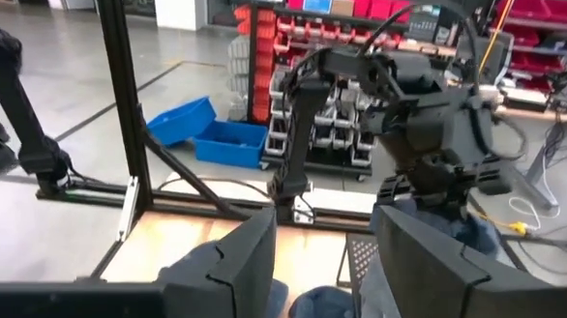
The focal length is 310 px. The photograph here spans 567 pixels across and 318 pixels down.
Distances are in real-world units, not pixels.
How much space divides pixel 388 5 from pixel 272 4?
34.12 inches

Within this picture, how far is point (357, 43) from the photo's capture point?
2.122m

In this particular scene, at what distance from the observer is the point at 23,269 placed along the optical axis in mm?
1619

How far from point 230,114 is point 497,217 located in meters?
2.431

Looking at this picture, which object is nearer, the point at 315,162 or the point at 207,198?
the point at 207,198

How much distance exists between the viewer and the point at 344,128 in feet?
7.943

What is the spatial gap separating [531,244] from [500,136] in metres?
1.815

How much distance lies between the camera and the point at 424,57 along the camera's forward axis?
39.0 centimetres

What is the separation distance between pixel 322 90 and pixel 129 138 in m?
0.456

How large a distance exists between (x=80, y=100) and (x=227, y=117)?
1.618 meters

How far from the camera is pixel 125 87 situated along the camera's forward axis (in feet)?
2.179

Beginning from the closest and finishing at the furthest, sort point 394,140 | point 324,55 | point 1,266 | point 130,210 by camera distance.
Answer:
1. point 394,140
2. point 324,55
3. point 130,210
4. point 1,266

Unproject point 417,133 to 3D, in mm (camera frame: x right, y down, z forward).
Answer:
(152, -28, 348)

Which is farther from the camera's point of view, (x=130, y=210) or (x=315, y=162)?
(x=315, y=162)

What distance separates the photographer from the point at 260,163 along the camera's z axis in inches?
100.66

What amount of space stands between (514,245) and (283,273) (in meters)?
2.212

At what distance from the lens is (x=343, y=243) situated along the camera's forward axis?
794 mm

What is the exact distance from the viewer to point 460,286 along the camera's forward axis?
0.194ft

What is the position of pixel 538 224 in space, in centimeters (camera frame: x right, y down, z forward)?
(199.7, 51.4, 233.8)

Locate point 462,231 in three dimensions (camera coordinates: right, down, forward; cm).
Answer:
(23.2, 9.4, 39.4)

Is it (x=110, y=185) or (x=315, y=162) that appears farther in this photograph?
(x=315, y=162)

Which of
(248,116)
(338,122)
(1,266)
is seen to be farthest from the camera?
(248,116)

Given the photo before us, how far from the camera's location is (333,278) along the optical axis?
69.4 centimetres
